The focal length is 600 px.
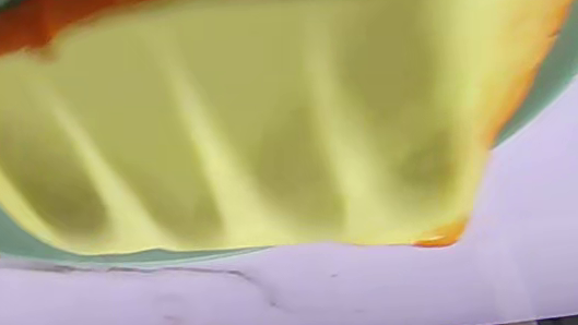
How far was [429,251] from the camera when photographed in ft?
1.026

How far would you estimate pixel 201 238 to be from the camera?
7.11 inches

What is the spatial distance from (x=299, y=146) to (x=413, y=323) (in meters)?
0.326

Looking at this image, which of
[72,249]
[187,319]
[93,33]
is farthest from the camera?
[187,319]

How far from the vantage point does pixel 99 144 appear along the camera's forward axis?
0.459ft

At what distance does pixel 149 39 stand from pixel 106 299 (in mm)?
219

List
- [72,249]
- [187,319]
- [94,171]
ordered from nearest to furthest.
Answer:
[94,171]
[72,249]
[187,319]

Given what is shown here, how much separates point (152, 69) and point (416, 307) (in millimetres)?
323

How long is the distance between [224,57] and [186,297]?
0.218 meters

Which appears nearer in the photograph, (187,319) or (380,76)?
(380,76)

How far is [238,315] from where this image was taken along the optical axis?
14.36 inches

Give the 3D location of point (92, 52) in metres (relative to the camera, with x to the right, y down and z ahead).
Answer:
(-0.039, -0.022, 0.119)

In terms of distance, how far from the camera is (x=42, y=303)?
292 mm

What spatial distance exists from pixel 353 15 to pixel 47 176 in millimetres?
83

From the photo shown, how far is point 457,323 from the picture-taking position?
456mm

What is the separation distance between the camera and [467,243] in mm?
310

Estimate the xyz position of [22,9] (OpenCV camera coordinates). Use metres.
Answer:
(-0.053, -0.031, 0.119)

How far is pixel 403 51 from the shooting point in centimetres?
13.0

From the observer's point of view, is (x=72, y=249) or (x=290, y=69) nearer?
(x=290, y=69)

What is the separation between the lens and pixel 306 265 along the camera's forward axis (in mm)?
303

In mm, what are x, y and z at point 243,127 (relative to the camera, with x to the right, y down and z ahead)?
(-11, -8, 143)

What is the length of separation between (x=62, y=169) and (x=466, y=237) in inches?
8.25
